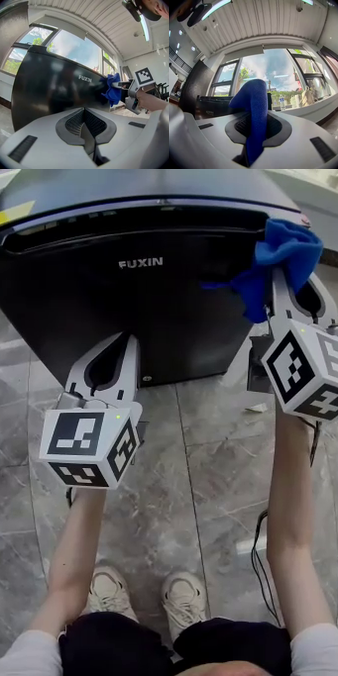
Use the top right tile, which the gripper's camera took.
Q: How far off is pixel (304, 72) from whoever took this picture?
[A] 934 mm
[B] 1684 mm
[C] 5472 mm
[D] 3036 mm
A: [A]
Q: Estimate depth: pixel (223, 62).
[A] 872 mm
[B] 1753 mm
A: [B]
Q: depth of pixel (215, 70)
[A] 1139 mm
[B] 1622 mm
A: [B]
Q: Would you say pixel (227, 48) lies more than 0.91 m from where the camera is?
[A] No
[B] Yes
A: [B]
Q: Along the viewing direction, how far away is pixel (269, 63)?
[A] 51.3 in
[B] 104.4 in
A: [A]
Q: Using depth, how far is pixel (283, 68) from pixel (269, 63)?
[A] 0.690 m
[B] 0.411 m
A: [B]
